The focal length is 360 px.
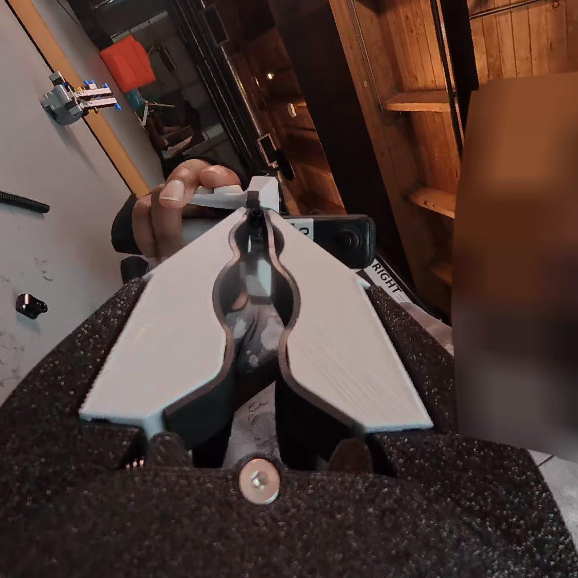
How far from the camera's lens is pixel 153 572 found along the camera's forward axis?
0.05m

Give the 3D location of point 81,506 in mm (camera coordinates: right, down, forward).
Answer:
(-29, 29, 50)

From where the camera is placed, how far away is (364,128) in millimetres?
4143

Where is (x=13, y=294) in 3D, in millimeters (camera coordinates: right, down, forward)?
(-150, 2, 182)

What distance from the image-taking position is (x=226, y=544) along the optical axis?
0.05 meters

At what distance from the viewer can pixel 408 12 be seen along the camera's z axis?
3355 millimetres

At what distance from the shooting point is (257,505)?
0.06 meters

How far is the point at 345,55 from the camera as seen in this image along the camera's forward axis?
3.71 m

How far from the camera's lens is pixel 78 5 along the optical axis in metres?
3.19

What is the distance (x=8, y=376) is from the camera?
0.15 m

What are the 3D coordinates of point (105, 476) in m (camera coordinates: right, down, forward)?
(-0.029, 0.028, 0.056)

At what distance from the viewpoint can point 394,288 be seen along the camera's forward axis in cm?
88.6
